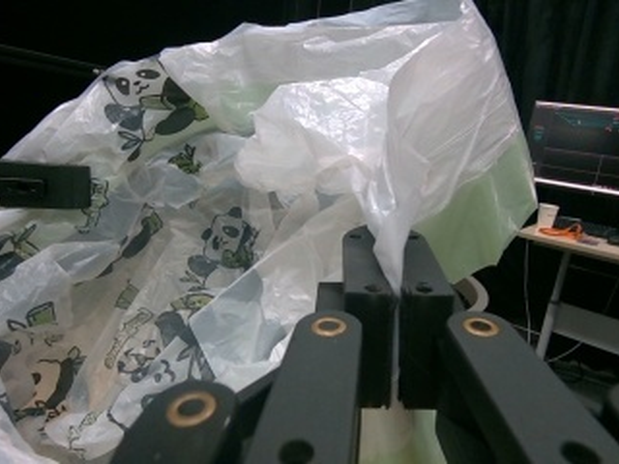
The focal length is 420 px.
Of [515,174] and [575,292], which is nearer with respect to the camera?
[515,174]

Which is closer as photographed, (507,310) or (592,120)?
(592,120)

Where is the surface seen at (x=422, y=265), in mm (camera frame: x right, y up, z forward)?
(24, -7, 88)

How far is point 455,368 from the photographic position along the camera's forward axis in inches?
2.56

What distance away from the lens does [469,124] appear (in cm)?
13.3

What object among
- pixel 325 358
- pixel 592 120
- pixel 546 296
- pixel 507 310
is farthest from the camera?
pixel 507 310

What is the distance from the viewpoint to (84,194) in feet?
0.762

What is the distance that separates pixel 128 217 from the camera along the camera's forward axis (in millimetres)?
244

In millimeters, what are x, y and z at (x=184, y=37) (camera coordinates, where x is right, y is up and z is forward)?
(-400, 629, 1389)

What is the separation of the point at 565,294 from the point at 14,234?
2.068 m

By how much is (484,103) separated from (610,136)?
1.909m

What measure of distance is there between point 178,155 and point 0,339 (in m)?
0.129

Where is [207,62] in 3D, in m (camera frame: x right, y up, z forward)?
(-0.055, 0.093, 0.235)

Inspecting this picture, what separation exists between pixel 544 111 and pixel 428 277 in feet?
6.491

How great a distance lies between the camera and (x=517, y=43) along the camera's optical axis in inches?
74.91

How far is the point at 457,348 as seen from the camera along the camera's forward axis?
0.065 m

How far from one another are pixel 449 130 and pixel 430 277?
6.5cm

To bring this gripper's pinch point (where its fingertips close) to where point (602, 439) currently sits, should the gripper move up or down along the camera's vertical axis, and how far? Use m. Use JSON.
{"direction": "down", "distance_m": 0.017}

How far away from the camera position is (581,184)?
5.494 feet

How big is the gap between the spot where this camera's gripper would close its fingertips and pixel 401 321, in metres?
0.033

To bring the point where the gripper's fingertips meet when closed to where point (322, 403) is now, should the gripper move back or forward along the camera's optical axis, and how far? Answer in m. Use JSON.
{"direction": "back", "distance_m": 0.057}

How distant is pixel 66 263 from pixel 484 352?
0.238 meters

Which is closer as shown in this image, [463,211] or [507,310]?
[463,211]

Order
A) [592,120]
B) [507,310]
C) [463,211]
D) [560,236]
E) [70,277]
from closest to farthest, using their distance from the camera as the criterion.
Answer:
1. [463,211]
2. [70,277]
3. [560,236]
4. [592,120]
5. [507,310]

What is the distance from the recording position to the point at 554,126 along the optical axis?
170.5cm

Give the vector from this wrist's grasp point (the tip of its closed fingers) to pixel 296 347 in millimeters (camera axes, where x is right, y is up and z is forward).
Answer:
(-20, -12, -45)

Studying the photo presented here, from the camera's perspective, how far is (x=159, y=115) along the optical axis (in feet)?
0.802
